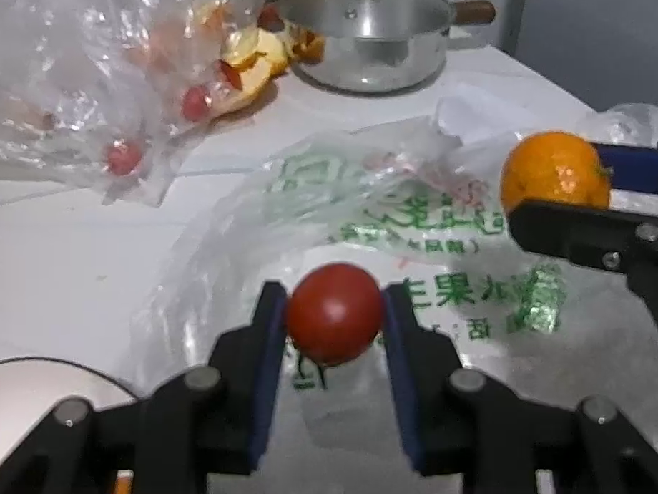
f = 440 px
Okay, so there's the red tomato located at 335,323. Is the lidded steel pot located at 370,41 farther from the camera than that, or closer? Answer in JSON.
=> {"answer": "farther"}
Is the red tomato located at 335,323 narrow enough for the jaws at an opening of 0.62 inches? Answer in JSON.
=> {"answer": false}
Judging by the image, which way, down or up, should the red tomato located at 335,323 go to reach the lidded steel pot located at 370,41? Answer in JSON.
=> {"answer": "up"}
